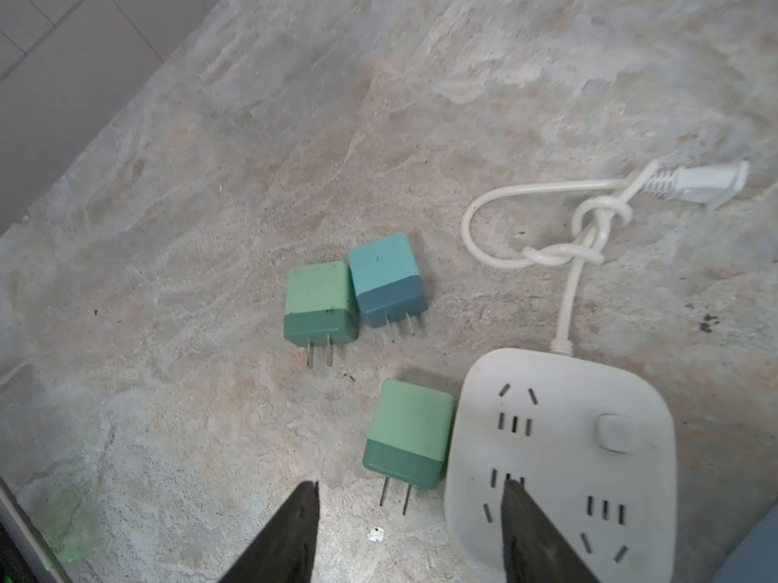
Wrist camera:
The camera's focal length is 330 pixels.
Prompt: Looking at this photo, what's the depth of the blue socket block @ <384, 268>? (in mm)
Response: Close to 201 millimetres.

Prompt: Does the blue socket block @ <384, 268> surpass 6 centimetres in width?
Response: No

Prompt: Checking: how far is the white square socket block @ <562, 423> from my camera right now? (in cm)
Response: 15.7 centimetres from the camera.

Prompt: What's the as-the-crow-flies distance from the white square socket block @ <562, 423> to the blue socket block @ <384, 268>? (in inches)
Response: Just about 4.9 inches.

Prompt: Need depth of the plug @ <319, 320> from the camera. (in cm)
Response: Its depth is about 19.8 centimetres.

